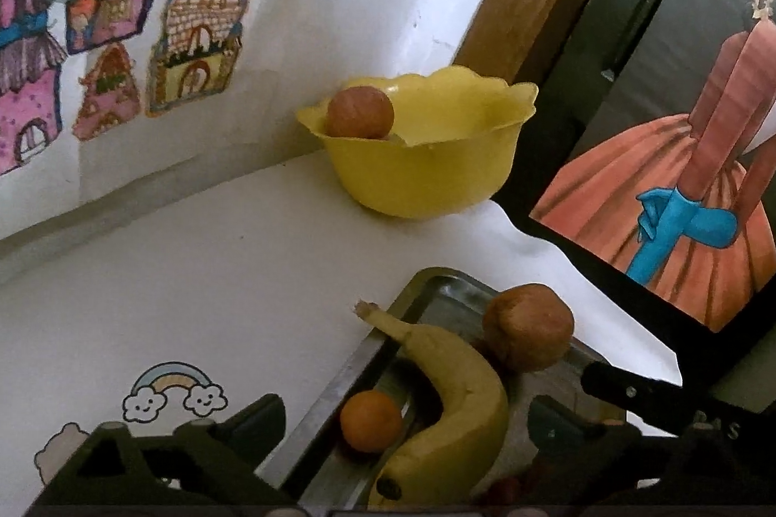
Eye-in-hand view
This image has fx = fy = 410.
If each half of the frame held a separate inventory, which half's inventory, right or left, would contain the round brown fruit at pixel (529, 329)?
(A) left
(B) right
B
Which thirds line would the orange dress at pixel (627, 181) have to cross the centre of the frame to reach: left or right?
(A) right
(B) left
B
